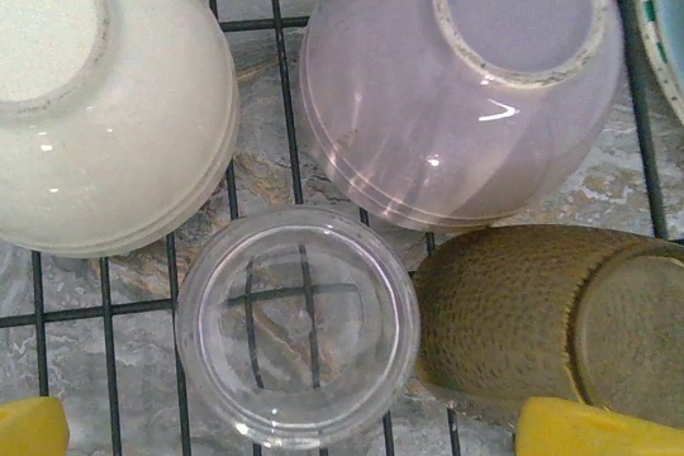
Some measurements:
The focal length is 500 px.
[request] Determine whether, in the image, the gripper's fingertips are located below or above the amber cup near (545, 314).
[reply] Below.
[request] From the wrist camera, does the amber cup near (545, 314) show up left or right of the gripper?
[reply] Right.
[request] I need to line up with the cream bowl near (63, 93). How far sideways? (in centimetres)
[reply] Left 6 cm.
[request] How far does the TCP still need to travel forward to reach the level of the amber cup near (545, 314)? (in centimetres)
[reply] ~3 cm.
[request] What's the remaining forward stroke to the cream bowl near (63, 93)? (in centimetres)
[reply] ~6 cm.
